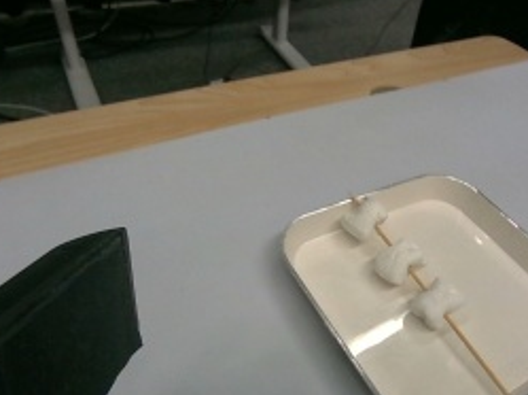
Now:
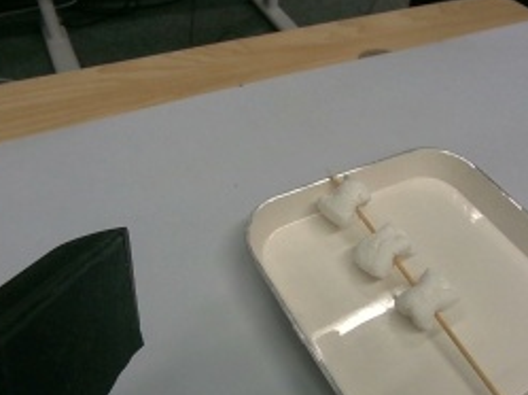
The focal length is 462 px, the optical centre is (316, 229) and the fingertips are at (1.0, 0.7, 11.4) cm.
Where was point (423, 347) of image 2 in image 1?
[434, 343]
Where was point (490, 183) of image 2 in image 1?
[491, 205]
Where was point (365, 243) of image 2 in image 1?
[384, 254]
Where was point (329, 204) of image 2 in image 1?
[351, 222]
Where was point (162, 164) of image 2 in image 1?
[201, 188]
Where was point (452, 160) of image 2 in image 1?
[457, 185]
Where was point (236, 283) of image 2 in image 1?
[272, 288]
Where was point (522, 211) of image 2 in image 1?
[519, 230]
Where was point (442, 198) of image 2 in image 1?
[448, 218]
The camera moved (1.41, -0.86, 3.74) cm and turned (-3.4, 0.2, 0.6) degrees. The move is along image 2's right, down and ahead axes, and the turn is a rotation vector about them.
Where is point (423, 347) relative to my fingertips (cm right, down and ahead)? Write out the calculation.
In image 1: (434, 343)
Lens distortion: small
Corrected for the turn = (434, 343) rotated by (3.4, -0.2, -0.6) degrees = (432, 313)
Disparity in y = 313 - 347 = -34 px
Pixels from centre = 313 - 229 = 84 px
Depth = (focal length * move down - pixels from centre * move ahead) / disparity = (462 * (-0.86) - 84 * 3.74) / (-34) = (-397.32 - 314.16) / (-34) = -711.48 / (-34) = 20.9 cm
Right of the camera = (x - centre x) * depth / focal length = (423 - 316) * 20.9 / 462 = 4.8 cm
Down from the camera = (y - centre y) * depth / focal length = (347 - 229) * 20.9 / 462 = 5.3 cm
From the fingertips = (right, down, depth) - fingertips = (4.8, 5.3, 20.9) - (1.0, 0.7, 11.4) = (3.8, 4.6, 9.5) cm
Is that point where the fingertips would close? no
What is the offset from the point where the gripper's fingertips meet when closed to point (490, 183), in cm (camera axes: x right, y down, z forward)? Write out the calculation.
In image 1: (491, 205)
Lens distortion: small
Corrected for the turn = (491, 205) rotated by (3.4, -0.2, -0.6) degrees = (490, 176)
Disparity in y = 176 - 183 = -7 px, too small to triangulate
Depth by eye ~ 27.1 cm
Right of the camera = (x - centre x) * depth / focal length = (490 - 316) * 27.1 / 462 = 10.2 cm
Down from the camera = (y - centre y) * depth / focal length = (183 - 229) * 27.1 / 462 = -2.7 cm
From the fingertips = (right, down, depth) - fingertips = (10.2, -2.7, 27.1) - (1.0, 0.7, 11.4) = (9.2, -3.4, 15.7) cm
Is that point where the fingertips would close? no
